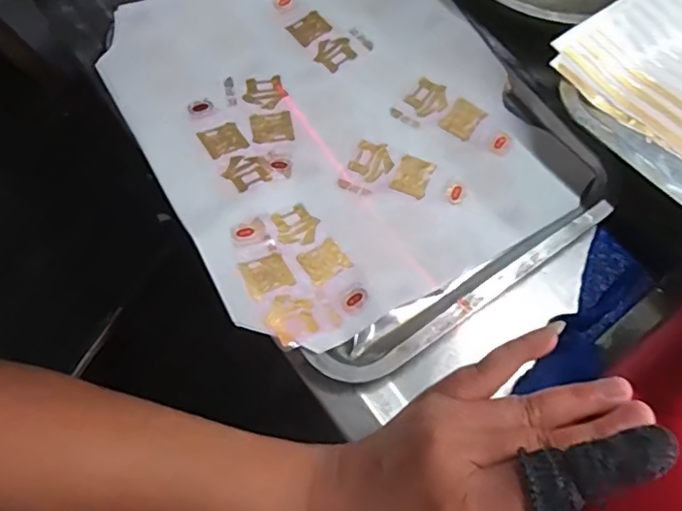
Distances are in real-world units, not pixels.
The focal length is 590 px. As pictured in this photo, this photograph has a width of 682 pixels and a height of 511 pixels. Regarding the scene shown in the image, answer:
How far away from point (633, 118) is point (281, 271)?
0.850ft

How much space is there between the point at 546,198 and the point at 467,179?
0.189 feet

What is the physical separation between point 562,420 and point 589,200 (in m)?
0.20

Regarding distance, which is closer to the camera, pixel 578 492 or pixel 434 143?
pixel 578 492

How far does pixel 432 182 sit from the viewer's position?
424mm

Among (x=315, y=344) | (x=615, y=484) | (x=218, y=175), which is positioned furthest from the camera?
(x=218, y=175)

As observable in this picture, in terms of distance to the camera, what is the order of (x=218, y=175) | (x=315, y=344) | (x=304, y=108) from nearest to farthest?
1. (x=315, y=344)
2. (x=218, y=175)
3. (x=304, y=108)

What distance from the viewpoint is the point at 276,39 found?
465mm

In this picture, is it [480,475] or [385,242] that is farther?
[385,242]

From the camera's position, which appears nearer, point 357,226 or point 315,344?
point 315,344

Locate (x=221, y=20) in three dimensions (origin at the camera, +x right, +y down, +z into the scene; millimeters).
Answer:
(-95, -188, 462)

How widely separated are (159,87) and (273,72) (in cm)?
8.7

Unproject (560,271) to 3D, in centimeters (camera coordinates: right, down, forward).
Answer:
(15.4, 1.0, 40.6)

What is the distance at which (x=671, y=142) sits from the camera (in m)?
0.38

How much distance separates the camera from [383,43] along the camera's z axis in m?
0.47

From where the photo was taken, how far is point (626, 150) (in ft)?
1.21

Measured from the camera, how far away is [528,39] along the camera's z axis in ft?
1.43

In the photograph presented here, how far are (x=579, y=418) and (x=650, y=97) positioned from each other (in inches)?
9.47

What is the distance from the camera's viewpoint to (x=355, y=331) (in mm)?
377

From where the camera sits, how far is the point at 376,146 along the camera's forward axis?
1.429ft

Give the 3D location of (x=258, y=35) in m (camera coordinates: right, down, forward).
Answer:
(-0.066, -0.177, 0.464)

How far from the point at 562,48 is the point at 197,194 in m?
0.26

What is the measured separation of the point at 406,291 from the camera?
391 mm
